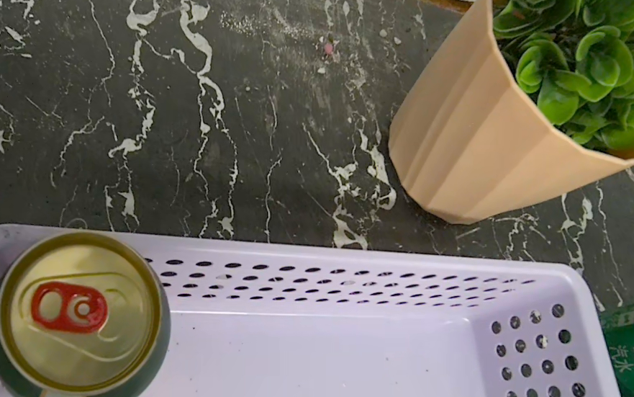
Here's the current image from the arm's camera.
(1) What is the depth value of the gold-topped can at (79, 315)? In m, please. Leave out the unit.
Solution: 0.149
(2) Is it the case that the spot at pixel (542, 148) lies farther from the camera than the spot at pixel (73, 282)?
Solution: yes
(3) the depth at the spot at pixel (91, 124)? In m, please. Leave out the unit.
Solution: 0.305
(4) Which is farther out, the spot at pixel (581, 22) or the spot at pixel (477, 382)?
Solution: spot at pixel (477, 382)
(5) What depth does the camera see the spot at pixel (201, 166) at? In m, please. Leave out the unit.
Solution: 0.328
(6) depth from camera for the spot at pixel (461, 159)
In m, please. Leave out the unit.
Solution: 0.343
